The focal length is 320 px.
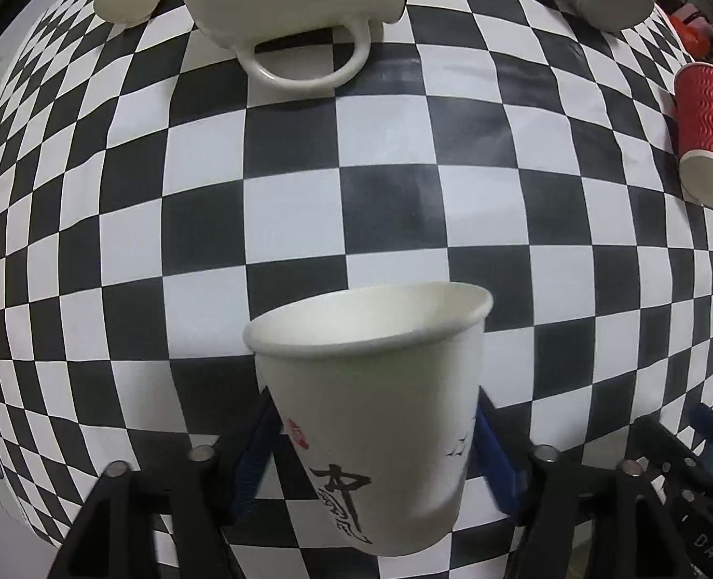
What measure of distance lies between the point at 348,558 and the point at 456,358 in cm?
15.6

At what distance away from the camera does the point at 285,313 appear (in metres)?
0.13

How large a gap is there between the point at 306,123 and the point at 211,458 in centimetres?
13.8

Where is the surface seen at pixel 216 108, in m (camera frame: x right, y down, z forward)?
(-0.071, -0.092, 0.132)

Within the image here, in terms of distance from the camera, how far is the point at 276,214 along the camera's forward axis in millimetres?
134

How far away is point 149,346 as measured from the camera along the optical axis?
0.433 feet

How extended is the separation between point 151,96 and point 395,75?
13.6 centimetres

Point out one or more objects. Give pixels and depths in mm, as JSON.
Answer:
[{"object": "white paper cup", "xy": [373, 420], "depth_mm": 65}, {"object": "desk", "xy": [394, 222], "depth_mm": 135}]

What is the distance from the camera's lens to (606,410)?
0.456 feet

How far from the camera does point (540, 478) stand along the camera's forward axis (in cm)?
6.1

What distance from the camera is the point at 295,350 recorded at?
6.7cm

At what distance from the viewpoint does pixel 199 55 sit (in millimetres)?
130

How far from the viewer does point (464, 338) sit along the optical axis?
70 millimetres

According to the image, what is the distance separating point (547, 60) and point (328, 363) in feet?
0.71

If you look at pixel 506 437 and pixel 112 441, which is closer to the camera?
pixel 506 437

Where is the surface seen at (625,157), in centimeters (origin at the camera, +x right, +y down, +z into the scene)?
(17.0, -8.8, 13.6)

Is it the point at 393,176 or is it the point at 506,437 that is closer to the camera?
the point at 506,437
